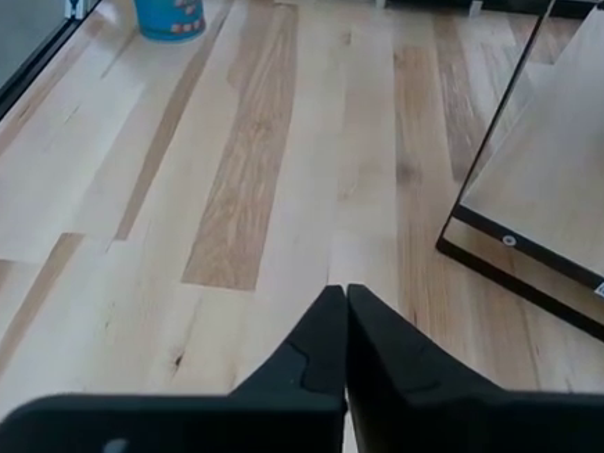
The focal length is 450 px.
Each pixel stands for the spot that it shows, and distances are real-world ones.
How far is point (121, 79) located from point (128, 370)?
289mm

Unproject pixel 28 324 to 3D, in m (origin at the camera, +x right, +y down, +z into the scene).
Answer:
(-0.160, 0.058, 0.258)

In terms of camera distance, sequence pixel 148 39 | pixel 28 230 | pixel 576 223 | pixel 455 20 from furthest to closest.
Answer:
pixel 455 20 > pixel 148 39 > pixel 28 230 > pixel 576 223

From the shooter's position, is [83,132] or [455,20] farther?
[455,20]

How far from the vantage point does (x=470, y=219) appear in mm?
278

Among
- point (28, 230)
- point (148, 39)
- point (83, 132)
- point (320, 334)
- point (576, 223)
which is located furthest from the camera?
point (148, 39)

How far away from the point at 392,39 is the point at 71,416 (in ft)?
1.694

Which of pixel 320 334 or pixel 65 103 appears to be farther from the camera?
pixel 65 103

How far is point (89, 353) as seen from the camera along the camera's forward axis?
0.820 ft

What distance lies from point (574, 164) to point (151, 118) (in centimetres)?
33.0

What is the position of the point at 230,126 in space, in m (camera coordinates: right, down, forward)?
(-0.061, -0.086, 0.386)

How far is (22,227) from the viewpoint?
11.94 inches

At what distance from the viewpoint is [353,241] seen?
31.5cm

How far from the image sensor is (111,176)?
339 millimetres

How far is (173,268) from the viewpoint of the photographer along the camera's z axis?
11.46 inches

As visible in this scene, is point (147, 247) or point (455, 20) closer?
point (147, 247)

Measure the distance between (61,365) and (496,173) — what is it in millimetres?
289

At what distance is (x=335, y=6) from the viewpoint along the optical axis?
0.529m

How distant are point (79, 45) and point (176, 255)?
0.966 feet

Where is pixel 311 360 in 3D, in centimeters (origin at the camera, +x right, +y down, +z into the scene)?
(0.1, 2.0, 6.6)

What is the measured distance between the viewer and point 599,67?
15.31 inches

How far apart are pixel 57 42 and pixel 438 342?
1.505 feet

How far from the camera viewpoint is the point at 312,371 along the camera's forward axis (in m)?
0.063
